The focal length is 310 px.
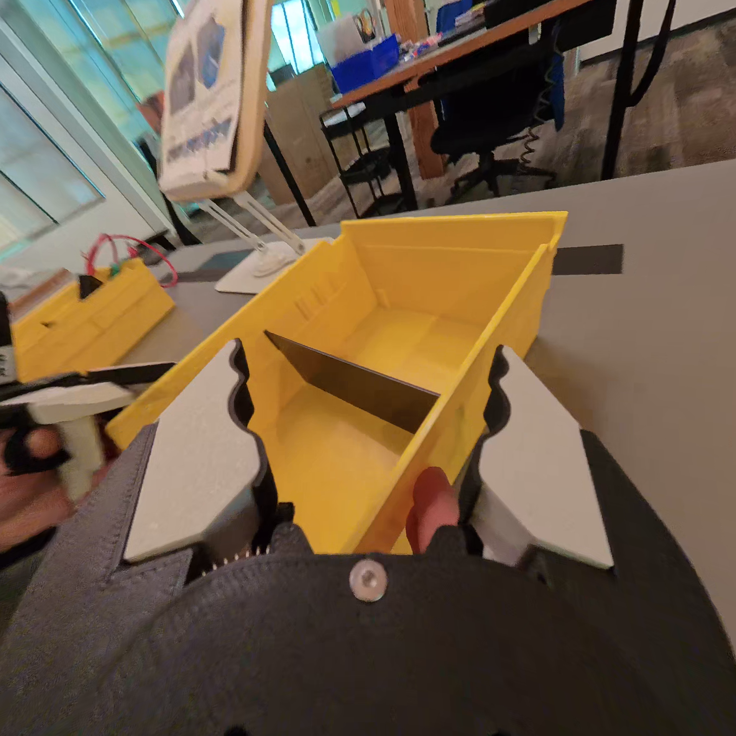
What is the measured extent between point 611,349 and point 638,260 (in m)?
0.12

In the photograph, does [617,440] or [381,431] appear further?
[381,431]

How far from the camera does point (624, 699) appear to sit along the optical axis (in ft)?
0.13

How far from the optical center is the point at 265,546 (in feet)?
0.55

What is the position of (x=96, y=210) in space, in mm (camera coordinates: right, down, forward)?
(-3762, -2183, 4284)

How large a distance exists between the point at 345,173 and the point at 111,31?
503.8 centimetres

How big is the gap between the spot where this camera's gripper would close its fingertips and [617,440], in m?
0.17

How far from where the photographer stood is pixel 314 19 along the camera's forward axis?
14.062ft

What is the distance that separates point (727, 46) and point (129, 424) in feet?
13.49

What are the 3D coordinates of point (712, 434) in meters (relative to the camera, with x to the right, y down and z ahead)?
(0.200, 0.039, 0.179)

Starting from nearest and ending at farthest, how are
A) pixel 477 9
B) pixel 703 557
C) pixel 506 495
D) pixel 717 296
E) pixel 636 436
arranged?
pixel 506 495 → pixel 703 557 → pixel 636 436 → pixel 717 296 → pixel 477 9

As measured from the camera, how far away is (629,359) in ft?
0.74

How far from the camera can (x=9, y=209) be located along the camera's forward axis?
369.1 centimetres

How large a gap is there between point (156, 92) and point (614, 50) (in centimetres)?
579.6

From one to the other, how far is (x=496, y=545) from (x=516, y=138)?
2.11 m

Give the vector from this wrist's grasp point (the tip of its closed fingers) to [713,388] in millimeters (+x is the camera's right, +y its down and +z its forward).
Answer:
(217, 28, 42)

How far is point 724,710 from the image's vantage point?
0.04 meters

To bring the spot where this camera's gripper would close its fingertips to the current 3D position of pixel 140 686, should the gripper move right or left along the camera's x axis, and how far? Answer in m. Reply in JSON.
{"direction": "left", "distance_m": 0.029}

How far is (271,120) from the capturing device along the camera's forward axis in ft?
9.34

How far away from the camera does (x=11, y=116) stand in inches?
142.22

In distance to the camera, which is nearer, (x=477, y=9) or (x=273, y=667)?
(x=273, y=667)

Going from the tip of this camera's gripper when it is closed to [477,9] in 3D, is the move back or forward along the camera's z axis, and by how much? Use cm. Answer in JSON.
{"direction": "forward", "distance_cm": 124.0}

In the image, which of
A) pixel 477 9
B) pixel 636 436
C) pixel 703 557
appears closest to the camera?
pixel 703 557

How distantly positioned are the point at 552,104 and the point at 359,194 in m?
1.75

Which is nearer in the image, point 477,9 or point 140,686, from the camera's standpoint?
point 140,686

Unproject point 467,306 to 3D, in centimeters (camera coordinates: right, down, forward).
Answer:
(9.3, -5.7, 28.7)

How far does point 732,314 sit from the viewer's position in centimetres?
22.0
